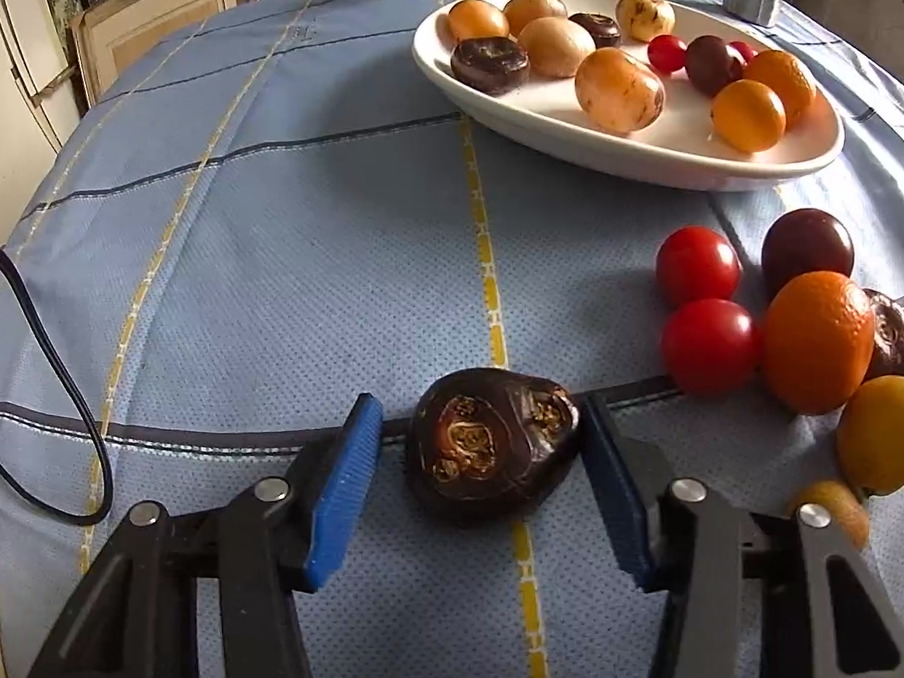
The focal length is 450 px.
<question>If a robot correctly reported which side of the yellow fruit located at (834, 495) the dark wrinkled fruit located at (490, 443) is on, what did it report, left or right?</question>
<answer>Left.</answer>
<question>Suppose the yellow fruit located at (834, 495) is pushed on its right side, camera view. Does it slide toward the dark wrinkled fruit located at (490, 443)?</question>
<answer>Yes.</answer>
